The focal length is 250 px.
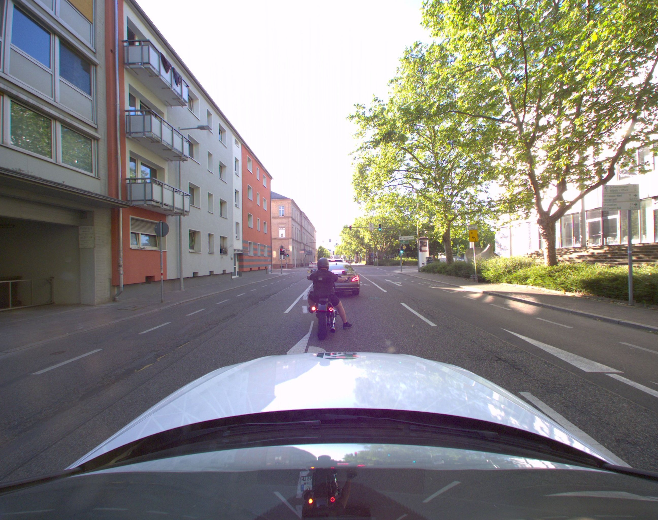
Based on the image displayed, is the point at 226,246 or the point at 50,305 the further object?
the point at 226,246

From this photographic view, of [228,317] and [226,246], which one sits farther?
[226,246]

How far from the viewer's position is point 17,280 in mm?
8784

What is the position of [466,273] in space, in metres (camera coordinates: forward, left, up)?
(16.37, -8.85, -1.01)

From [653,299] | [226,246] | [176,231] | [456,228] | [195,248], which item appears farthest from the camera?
[456,228]

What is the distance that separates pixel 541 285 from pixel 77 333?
15.9 metres

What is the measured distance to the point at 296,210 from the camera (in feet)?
182

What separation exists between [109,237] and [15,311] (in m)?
3.26

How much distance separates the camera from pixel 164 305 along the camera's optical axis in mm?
9197

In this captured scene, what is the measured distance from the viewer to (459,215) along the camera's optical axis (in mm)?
23154

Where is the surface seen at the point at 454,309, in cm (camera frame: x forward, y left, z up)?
(747, -367, -152)

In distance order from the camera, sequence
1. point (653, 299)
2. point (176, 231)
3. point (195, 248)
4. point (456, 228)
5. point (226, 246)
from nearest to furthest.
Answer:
point (653, 299)
point (176, 231)
point (195, 248)
point (226, 246)
point (456, 228)

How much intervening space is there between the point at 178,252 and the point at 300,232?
48.0m

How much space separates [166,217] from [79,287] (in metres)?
4.61

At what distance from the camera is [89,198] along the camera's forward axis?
7782 mm

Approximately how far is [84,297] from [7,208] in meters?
3.40

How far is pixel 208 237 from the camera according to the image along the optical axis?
1657 cm

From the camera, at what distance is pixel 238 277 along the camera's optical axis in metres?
21.6

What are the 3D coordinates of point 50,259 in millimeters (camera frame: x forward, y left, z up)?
(9089, 10438, -18)

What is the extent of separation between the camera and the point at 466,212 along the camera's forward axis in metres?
20.8

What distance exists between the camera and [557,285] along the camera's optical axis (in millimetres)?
9794

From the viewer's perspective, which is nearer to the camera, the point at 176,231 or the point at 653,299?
the point at 653,299

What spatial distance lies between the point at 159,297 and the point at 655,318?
52.3 feet
